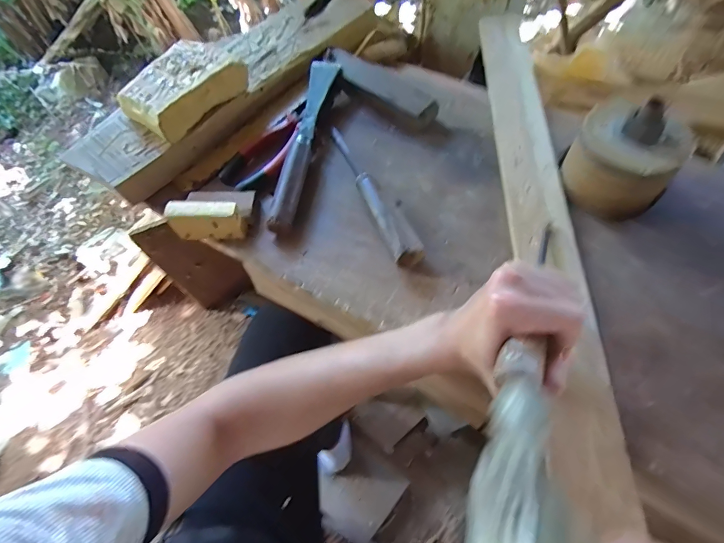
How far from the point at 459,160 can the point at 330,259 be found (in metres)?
0.206

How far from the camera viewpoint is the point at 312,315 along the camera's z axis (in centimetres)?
49.3

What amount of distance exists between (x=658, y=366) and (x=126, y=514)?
44.6 cm

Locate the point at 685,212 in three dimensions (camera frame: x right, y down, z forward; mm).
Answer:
(340, -62, 426)

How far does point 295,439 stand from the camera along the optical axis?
0.388 metres

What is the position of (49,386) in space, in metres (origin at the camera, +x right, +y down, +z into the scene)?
(-1.115, 0.412, 1.443)

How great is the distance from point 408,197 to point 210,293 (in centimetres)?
92.5

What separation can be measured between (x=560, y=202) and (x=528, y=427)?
0.326 meters

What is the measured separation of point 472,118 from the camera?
0.537 m

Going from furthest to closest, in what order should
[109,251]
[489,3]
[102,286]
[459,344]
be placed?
[109,251]
[102,286]
[489,3]
[459,344]

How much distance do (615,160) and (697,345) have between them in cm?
19.1

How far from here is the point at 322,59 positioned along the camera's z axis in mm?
568

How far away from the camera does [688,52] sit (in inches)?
68.21

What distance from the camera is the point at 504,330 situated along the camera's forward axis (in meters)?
0.274

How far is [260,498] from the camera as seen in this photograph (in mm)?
532

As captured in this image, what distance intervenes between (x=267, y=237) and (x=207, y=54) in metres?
0.252

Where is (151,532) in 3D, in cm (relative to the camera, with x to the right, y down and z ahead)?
(-15.7, 19.5, 30.2)

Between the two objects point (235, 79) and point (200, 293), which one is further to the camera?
point (200, 293)

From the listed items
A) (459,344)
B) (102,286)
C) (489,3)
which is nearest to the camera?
(459,344)

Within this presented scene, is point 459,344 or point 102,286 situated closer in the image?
point 459,344

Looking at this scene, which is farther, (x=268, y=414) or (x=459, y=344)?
(x=268, y=414)

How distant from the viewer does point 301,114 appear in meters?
0.528

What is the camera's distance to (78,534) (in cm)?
25.1
